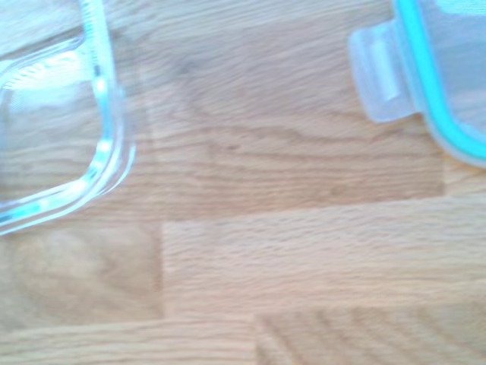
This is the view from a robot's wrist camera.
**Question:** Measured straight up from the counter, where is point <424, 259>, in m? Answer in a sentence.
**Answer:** Relative to the counter, the height of point <424, 259> is 0.000 m.

